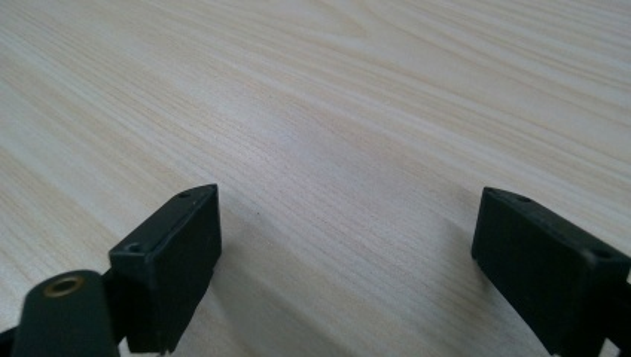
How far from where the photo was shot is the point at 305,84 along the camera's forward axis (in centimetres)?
13.9

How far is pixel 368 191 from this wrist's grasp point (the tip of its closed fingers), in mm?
10

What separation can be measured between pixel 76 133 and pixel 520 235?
0.15 meters

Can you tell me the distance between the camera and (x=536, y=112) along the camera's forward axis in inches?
5.12

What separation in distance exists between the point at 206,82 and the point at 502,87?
0.13 m

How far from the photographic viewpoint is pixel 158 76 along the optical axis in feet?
0.46

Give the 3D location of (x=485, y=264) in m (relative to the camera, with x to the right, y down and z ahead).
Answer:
(0.051, 0.026, 0.096)

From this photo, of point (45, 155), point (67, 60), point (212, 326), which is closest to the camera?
point (212, 326)

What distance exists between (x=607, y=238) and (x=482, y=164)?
1.74 inches

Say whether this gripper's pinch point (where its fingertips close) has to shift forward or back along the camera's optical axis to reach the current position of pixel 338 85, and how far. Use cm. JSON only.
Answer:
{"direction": "forward", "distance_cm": 2.5}

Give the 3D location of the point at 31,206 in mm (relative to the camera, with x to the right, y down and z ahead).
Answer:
(-99, 10, 112)

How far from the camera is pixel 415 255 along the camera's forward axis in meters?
0.10

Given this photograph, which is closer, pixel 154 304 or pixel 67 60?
pixel 154 304

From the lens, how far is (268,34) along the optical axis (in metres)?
0.15

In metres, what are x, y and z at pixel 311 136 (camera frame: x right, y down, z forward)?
(-0.001, -0.016, 0.125)

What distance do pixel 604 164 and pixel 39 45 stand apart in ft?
0.81

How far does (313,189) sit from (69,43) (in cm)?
13.9

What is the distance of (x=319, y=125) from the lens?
12.8 cm

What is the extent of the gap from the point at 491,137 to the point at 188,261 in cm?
11.6

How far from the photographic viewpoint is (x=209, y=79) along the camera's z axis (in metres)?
0.14

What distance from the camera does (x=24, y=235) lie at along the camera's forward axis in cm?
10.6

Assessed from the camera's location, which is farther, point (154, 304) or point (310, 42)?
point (310, 42)

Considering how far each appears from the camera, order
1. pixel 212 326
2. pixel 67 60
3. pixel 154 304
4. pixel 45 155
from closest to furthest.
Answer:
pixel 154 304 < pixel 212 326 < pixel 45 155 < pixel 67 60

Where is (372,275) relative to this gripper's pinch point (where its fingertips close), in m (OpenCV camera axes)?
(0.009, 0.024, -0.013)

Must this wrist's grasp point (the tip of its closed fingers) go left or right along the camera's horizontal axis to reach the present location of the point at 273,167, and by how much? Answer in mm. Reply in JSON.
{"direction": "left", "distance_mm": 24}

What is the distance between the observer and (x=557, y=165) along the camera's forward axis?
0.386 ft

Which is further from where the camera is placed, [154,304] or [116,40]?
[116,40]
